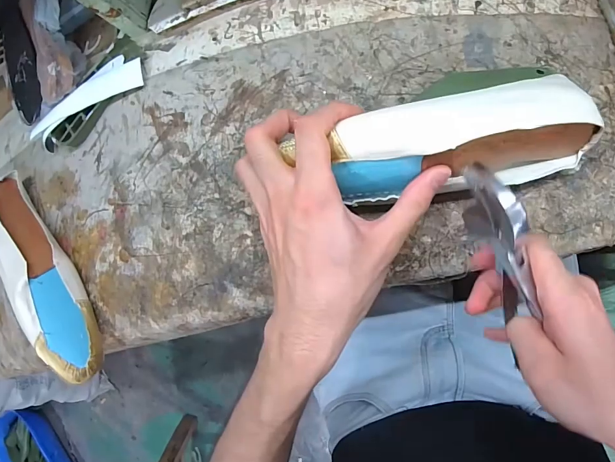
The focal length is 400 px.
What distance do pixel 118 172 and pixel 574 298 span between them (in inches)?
15.38

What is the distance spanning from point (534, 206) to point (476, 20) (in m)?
0.173

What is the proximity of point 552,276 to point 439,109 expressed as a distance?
0.120 meters

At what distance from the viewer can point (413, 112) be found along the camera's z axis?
231 mm

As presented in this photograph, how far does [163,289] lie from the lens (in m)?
0.354

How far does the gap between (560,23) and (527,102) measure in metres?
0.152

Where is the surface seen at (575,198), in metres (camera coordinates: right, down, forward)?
(0.215, -0.034, 0.276)

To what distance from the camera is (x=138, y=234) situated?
0.357 m

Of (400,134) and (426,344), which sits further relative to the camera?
(426,344)

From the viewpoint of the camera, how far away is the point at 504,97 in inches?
8.75

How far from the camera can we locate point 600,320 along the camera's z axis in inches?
6.92

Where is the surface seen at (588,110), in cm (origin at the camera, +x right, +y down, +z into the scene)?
(18.6, -9.4, 22.1)

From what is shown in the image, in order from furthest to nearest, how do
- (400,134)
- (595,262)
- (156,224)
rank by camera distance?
(595,262), (156,224), (400,134)

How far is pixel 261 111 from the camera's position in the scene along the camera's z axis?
1.092 ft

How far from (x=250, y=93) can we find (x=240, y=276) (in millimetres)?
156

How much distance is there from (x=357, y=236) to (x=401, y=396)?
0.280m

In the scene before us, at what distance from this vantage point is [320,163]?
0.233m

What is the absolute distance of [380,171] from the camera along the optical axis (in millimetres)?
253

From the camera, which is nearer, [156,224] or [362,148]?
[362,148]

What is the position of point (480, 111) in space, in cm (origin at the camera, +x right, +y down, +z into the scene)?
(10.0, -7.6, 22.0)

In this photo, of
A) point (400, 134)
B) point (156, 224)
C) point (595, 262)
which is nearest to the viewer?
point (400, 134)

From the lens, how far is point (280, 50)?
1.082ft
